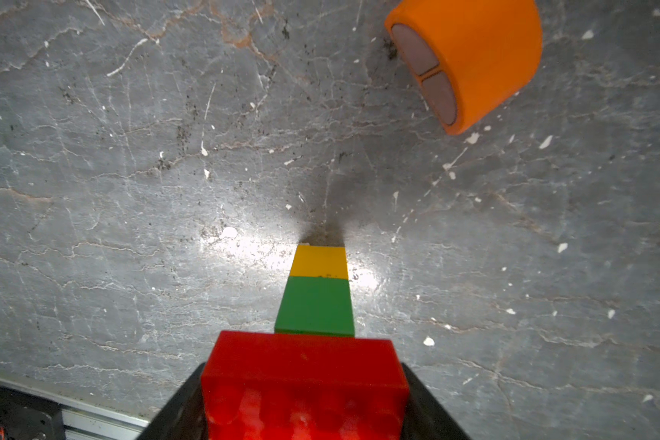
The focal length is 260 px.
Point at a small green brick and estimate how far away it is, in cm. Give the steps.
Position in the image: (315, 311)
Edge pixels: (281, 304), (351, 308)
Apparent span = sqrt((351 - 281)^2 + (308 - 304)^2) = 70 px
Real span: about 3.1 cm
Depth = focal length * real span / apparent span = 260 * 3.1 / 70 = 11.5 cm
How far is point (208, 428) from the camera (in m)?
0.08
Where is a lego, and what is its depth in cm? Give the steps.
Position in the image: (299, 394)
Edge pixels: (202, 393), (408, 393)
Apparent span = 408 - 202 = 206 px
Real span: about 6.3 cm
Depth = focal length * real span / apparent span = 260 * 6.3 / 206 = 8.0 cm
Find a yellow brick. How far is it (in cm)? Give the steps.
Position in the image: (317, 261)
Edge pixels: (293, 260), (346, 263)
Apparent span = sqrt((346 - 293)^2 + (263 - 260)^2) = 53 px
Real span: about 3.1 cm
Depth = focal length * real span / apparent span = 260 * 3.1 / 53 = 15.2 cm
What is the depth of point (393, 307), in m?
0.18
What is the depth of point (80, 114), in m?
0.16
